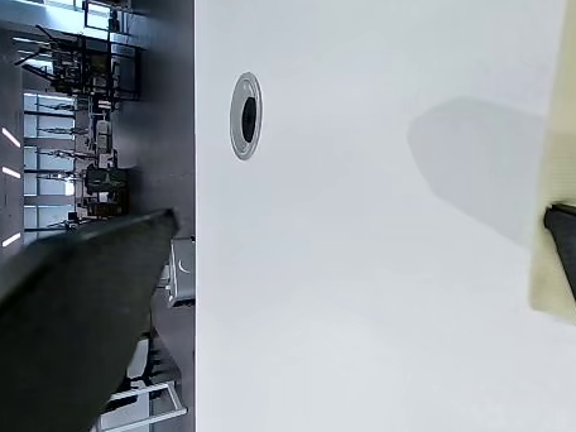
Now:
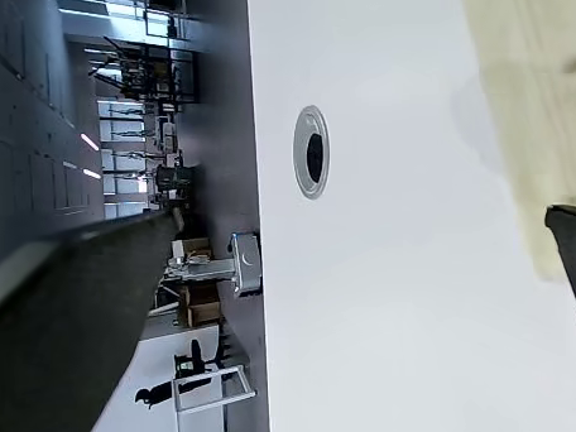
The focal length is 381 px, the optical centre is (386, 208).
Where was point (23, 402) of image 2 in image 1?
on the gripper
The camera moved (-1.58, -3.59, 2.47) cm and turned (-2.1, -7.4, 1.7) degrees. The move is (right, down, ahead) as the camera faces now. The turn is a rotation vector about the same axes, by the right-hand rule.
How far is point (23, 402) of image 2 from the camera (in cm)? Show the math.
Same point in image 1: it moves with the camera, so can't triangulate
Estimated depth: about 5.1 cm
